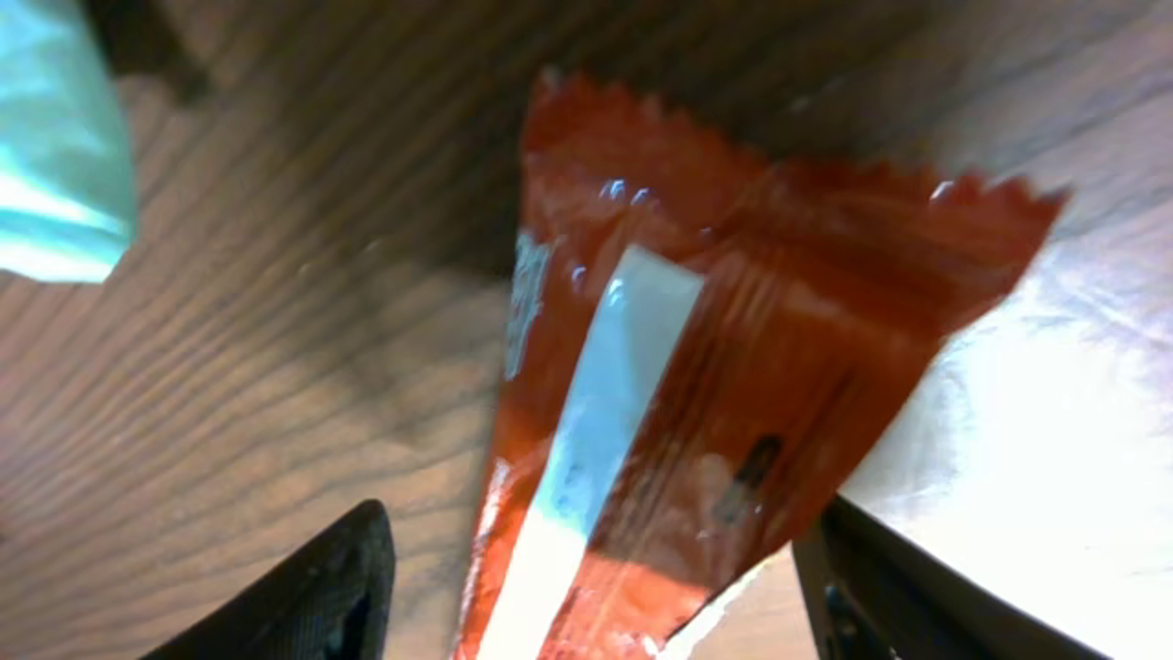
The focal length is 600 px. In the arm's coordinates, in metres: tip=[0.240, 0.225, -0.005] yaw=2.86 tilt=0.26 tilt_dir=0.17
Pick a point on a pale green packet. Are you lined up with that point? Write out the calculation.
Pale green packet: at (66, 167)
Where the gripper would land: (596, 489)
Offset right in the picture ≈ -0.060 m
Offset up in the picture ≈ 0.059 m
Picture right, in the arm's axes = (cos(yaw), sin(yaw)) = (cos(2.86), sin(2.86)) = (-0.961, 0.278)
Picture up, in the arm's axes = (-sin(yaw), cos(yaw)) = (-0.278, -0.961)
Move = offset right · picture right + offset up · picture up = -0.060 · (-0.961, 0.278) + 0.059 · (-0.278, -0.961) = (0.041, -0.073) m
New position = tip + move = (0.240, 0.225) + (0.041, -0.073) = (0.281, 0.152) m
Distance to move = √(0.041² + (-0.073)²) = 0.084 m
Lined up (within 0.02 m)? 0.084 ≥ 0.02, so no
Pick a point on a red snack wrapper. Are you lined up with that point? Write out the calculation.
Red snack wrapper: at (746, 290)
Where the gripper would land: (596, 489)
Offset right in the picture ≈ 0.020 m
Offset up in the picture ≈ 0.050 m
Picture right, in the arm's axes = (cos(yaw), sin(yaw)) = (cos(2.86), sin(2.86)) = (-0.961, 0.278)
Picture up, in the arm's axes = (-sin(yaw), cos(yaw)) = (-0.278, -0.961)
Move = offset right · picture right + offset up · picture up = 0.020 · (-0.961, 0.278) + 0.050 · (-0.278, -0.961) = (-0.033, -0.042) m
New position = tip + move = (0.240, 0.225) + (-0.033, -0.042) = (0.207, 0.183) m
Distance to move = √((-0.033)² + (-0.042)²) = 0.053 m
Lined up (within 0.02 m)? 0.053 ≥ 0.02, so no
